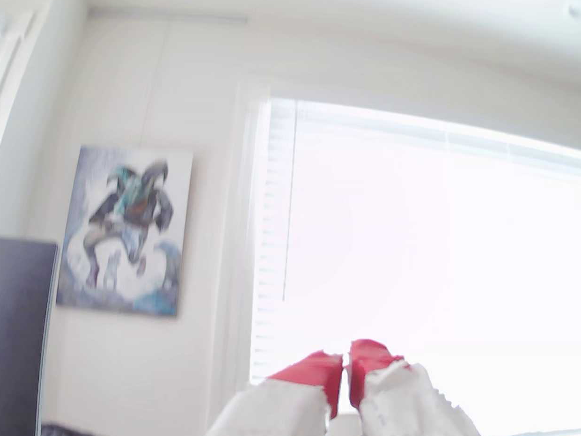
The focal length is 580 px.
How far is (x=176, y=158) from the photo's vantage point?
5.136 ft

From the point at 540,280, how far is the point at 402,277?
43.9 centimetres

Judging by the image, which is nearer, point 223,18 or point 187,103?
point 187,103

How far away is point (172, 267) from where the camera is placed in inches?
57.10

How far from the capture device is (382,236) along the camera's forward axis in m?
1.58

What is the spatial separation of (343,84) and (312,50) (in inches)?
6.11

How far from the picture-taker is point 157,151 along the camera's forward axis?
1.57 metres

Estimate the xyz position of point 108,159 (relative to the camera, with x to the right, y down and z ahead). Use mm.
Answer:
(-508, -167, 1547)

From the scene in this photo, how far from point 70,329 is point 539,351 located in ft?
4.21

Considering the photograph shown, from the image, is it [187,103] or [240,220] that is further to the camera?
[187,103]

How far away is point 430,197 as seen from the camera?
5.378 ft

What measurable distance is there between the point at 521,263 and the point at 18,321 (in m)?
1.41

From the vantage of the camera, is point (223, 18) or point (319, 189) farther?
point (223, 18)

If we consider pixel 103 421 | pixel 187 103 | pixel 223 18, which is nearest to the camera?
pixel 103 421

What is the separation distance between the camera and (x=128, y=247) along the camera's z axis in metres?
1.46

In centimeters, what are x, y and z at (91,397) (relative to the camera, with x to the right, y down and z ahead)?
(-49.6, 44.1, 129.7)

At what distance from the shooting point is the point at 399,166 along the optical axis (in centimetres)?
166.7

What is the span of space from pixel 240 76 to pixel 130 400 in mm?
988

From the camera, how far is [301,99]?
5.558ft

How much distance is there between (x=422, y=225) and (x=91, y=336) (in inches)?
37.48

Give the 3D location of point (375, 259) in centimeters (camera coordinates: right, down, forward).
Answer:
(23.0, 11.1, 155.7)

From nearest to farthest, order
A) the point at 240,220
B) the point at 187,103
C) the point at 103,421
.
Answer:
the point at 103,421
the point at 240,220
the point at 187,103

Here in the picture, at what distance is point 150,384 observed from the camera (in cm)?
133.2
